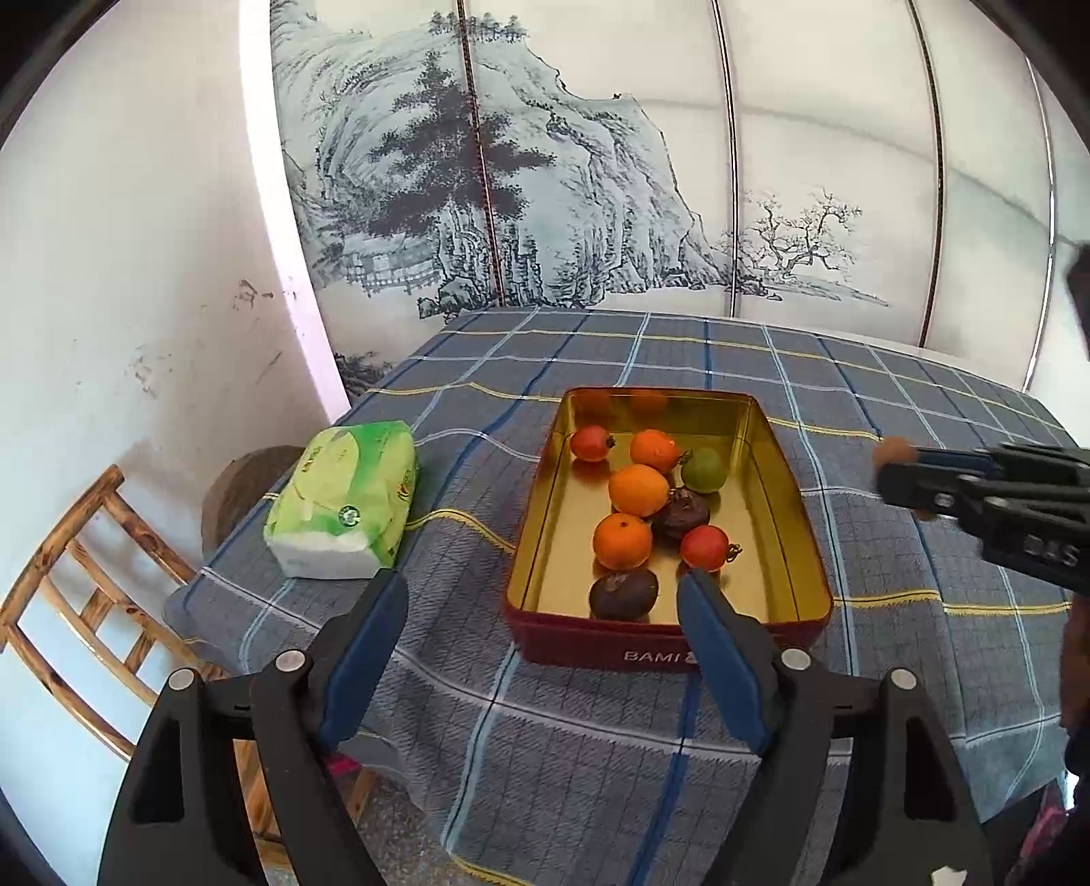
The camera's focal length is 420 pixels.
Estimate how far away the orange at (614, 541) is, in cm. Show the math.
Real span ~ 3.8 cm
Endpoints: (593, 541), (652, 541)
Apparent span = 652 - 593 = 59 px
Depth = focal length * real span / apparent span = 420 * 3.8 / 59 = 27.1 cm
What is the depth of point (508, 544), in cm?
29.3
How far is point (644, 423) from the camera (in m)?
0.38
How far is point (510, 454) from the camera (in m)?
0.38
